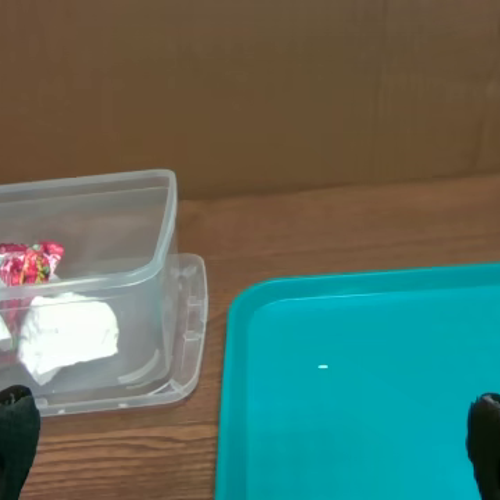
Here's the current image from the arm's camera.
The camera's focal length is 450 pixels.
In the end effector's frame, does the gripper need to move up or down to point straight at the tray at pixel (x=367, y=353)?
Down

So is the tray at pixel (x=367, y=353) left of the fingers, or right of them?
Right

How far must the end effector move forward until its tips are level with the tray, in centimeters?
Approx. 19.7 cm

